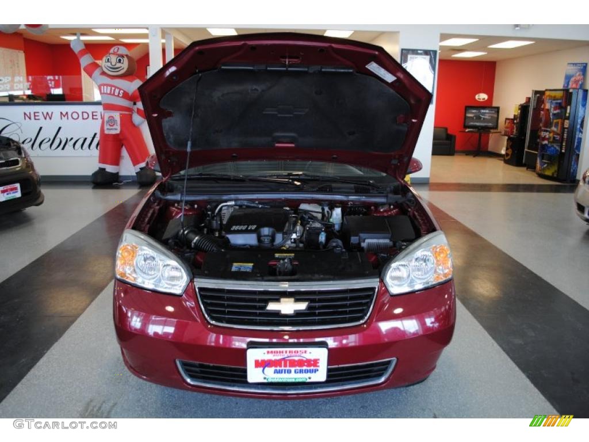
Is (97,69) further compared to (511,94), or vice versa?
(511,94)

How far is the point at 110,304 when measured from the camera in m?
2.81

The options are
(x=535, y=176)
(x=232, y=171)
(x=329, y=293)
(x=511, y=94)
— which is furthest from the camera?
(x=511, y=94)

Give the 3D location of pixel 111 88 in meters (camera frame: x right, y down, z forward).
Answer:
(-2.59, -1.86, 6.51)

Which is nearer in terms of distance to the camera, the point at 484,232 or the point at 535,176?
the point at 484,232

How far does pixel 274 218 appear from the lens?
2184 millimetres

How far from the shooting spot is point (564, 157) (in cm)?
789

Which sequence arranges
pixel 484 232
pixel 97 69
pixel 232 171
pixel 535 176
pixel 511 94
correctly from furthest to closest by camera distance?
1. pixel 511 94
2. pixel 535 176
3. pixel 97 69
4. pixel 484 232
5. pixel 232 171

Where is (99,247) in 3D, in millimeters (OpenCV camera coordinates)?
(-1669, 224, 3951)

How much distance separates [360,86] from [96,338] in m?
1.85

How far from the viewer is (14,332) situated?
8.07 feet

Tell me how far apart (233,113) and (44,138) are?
5.84 metres

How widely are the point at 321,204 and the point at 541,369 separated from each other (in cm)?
132

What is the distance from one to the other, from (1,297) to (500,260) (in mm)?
3649

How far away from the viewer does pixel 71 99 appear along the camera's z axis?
23.5 feet

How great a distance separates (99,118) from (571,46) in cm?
866

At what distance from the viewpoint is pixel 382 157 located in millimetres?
2424

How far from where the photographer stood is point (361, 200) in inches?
94.9

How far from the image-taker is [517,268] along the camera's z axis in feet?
11.8

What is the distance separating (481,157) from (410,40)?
6131 millimetres

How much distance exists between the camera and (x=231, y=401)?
6.36 feet

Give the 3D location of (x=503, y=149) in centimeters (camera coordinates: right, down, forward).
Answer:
(551, -189, 1216)

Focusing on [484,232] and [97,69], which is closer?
[484,232]
